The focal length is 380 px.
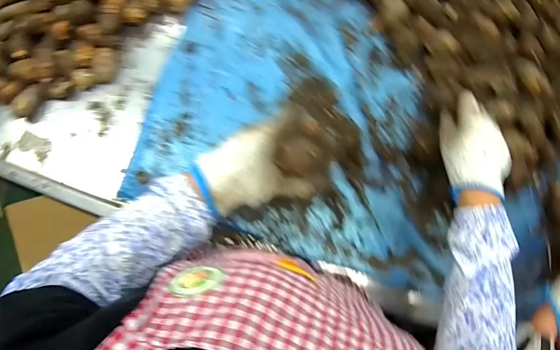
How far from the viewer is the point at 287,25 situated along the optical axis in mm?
558

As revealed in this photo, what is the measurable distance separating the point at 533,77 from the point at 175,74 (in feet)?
1.810

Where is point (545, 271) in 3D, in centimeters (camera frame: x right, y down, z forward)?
(46.9, 15.4, 52.2)

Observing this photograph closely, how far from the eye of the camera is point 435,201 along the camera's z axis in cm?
53.5

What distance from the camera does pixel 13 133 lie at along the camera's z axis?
20.17 inches

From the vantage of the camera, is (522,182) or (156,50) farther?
(156,50)

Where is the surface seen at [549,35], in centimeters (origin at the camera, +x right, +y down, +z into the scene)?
(44.9, -23.5, 47.2)

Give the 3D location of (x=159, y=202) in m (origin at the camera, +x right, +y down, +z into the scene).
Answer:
(-0.120, 0.027, 0.365)

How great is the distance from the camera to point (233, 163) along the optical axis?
1.247 feet

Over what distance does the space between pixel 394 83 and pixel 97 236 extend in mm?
463

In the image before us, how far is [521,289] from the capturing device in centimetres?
51.6

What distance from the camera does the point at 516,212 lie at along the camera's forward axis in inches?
21.08

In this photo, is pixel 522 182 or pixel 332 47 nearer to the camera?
pixel 522 182

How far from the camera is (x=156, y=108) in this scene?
0.542m

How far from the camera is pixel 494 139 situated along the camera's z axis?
39.4 cm

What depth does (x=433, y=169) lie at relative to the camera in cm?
53.6

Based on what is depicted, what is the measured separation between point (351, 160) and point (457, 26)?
27.4cm

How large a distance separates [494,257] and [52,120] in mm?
655

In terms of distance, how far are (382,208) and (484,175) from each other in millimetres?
173

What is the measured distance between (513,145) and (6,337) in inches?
23.64
